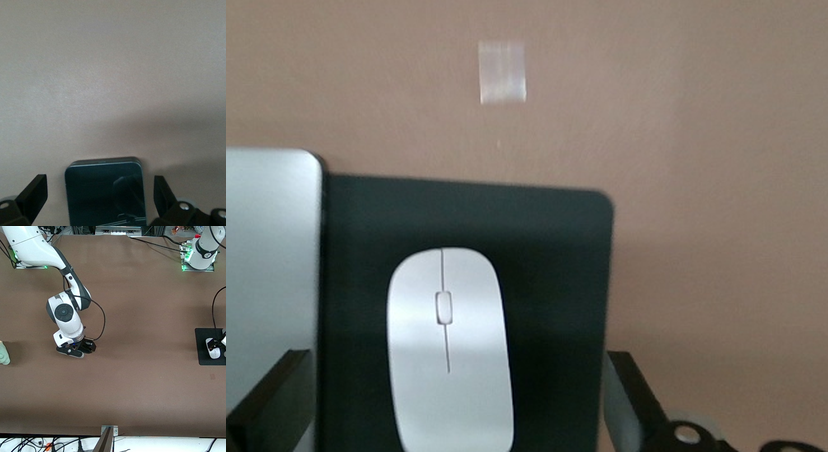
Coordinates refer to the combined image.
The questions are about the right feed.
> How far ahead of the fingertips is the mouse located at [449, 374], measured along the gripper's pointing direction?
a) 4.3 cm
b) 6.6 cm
b
